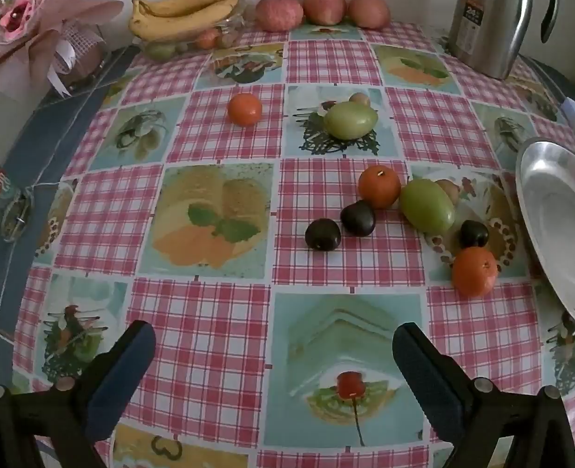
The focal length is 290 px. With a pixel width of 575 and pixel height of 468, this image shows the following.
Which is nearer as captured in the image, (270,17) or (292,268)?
(292,268)

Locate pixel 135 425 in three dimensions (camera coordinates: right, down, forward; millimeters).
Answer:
(-116, 150, 163)

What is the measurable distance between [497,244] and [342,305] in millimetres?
161

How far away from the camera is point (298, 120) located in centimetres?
29.0

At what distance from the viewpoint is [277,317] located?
0.662 ft

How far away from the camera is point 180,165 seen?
27.3 cm

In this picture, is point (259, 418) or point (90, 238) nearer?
point (259, 418)

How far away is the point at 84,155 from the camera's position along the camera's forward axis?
30.1cm

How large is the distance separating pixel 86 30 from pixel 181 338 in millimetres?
510

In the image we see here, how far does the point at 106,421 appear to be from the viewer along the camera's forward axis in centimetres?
5.7

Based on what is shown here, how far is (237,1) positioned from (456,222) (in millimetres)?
456

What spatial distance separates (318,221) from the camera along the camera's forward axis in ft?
0.711

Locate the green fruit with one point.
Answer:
(426,205)

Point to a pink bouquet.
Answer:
[34,13]

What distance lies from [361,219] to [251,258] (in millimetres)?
91

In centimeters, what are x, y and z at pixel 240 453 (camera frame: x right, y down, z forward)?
(-3.0, 15.2, 15.5)

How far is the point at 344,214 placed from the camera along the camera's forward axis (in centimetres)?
21.7

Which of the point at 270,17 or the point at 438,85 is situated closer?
the point at 438,85

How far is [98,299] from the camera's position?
21.5 cm
